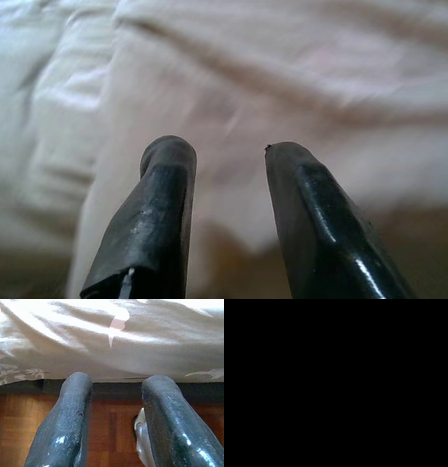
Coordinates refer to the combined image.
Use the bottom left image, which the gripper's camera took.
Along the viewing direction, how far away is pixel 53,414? 6.6 centimeters.
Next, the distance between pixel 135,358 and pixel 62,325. 12.2 centimeters.
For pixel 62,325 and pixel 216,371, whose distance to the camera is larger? Pixel 216,371.
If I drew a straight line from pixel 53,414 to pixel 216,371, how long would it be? 36.0 centimeters.
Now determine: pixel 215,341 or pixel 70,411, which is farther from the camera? Pixel 215,341.
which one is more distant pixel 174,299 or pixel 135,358 Pixel 135,358.
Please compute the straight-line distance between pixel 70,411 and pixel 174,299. 24.2 centimeters.
